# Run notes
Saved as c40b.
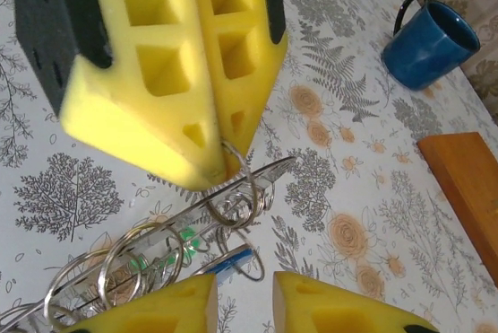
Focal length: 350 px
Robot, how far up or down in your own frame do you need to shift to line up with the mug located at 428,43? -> Up by 0.016 metres
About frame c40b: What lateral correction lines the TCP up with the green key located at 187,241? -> Left by 0.037 metres
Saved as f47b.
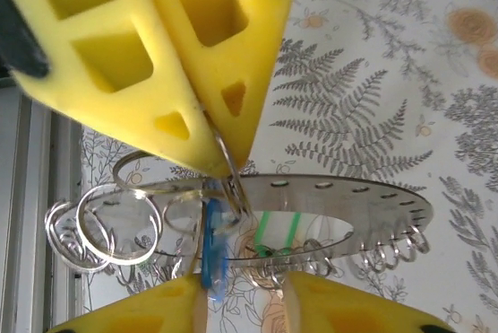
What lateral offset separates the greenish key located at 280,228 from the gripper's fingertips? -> Right by 0.023 metres
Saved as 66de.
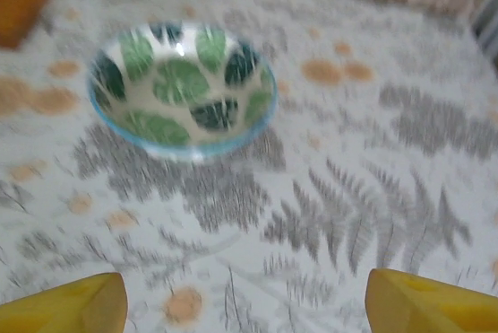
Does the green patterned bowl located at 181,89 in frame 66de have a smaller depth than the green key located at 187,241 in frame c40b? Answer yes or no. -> No
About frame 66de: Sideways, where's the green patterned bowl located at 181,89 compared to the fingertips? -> Left by 0.047 metres
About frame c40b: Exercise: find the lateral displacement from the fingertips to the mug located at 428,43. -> Right by 0.231 metres
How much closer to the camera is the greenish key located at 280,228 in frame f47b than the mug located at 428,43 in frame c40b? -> 0.208 metres
